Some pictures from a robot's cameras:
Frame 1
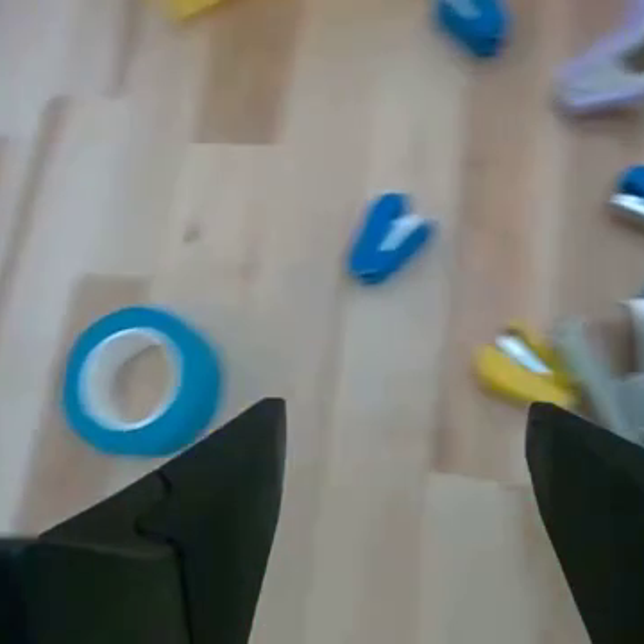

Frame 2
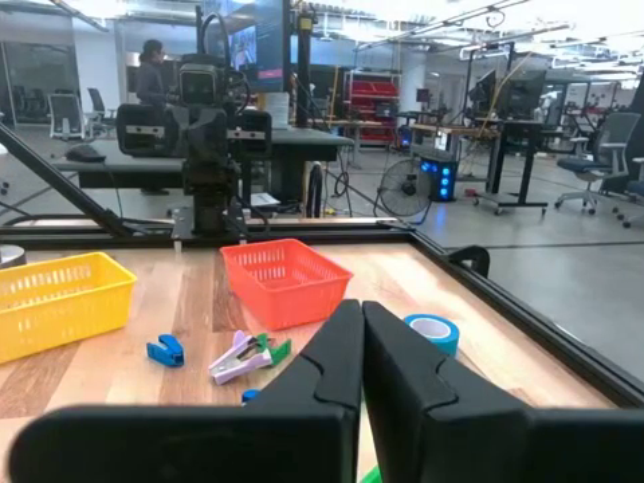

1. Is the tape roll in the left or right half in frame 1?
left
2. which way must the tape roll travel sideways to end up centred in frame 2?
left
